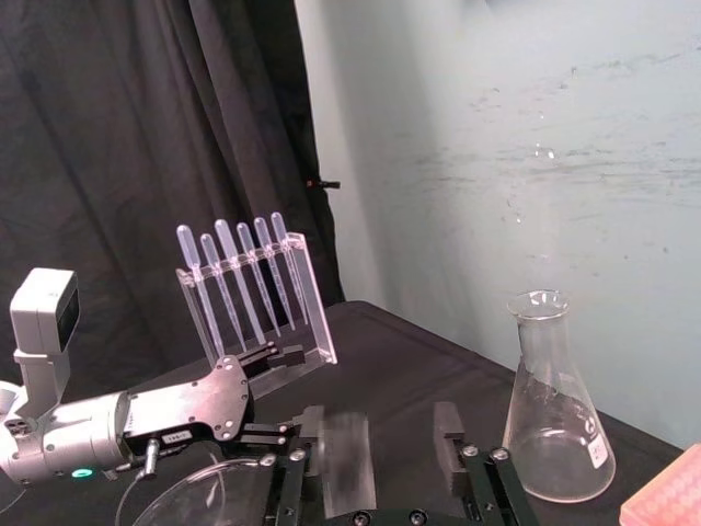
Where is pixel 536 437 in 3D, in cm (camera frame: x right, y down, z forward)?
(13.7, 12.7, 32.4)

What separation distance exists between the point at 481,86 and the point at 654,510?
2.226 ft

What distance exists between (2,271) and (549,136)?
1240 millimetres

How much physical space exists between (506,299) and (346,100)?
27.38 inches

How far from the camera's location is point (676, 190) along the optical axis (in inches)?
20.77

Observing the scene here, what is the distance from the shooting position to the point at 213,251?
20.62 inches

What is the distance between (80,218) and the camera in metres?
1.058

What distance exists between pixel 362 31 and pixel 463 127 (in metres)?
0.395

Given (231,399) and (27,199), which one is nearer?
(231,399)

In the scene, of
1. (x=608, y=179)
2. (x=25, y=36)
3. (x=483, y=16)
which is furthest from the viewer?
(x=25, y=36)

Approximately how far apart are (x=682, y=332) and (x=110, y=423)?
67.9cm

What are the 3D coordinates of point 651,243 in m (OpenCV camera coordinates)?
(0.400, -0.035, 0.576)

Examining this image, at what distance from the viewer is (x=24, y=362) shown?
271 mm

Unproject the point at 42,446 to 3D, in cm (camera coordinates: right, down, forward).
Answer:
(-23.1, 13.1, 31.6)

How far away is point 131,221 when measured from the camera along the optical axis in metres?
1.088

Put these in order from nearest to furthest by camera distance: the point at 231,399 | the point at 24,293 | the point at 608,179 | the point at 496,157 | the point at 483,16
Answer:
the point at 24,293 → the point at 231,399 → the point at 608,179 → the point at 483,16 → the point at 496,157

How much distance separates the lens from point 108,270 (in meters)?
1.100

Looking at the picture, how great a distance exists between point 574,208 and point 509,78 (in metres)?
0.232

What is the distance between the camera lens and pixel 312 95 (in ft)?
4.453

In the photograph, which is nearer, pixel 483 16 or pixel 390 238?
pixel 483 16

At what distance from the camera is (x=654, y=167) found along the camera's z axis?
0.540m

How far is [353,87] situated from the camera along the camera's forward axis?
1.132 metres
